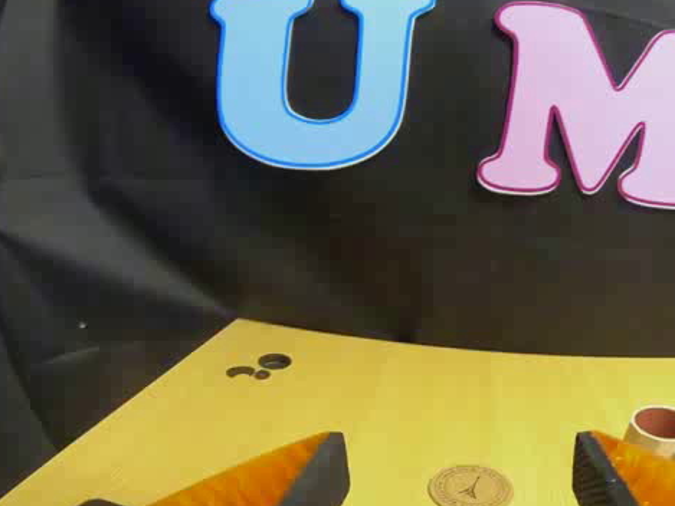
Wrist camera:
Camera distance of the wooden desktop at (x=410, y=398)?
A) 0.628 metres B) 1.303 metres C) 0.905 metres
A)
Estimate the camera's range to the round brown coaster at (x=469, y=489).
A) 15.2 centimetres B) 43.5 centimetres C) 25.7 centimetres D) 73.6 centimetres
B)
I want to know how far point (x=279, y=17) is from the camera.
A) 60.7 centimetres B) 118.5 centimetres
A)
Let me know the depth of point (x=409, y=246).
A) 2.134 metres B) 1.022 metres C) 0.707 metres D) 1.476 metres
C)
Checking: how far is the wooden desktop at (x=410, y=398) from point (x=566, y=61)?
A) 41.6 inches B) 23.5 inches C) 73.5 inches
B)
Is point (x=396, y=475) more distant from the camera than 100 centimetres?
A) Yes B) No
B)
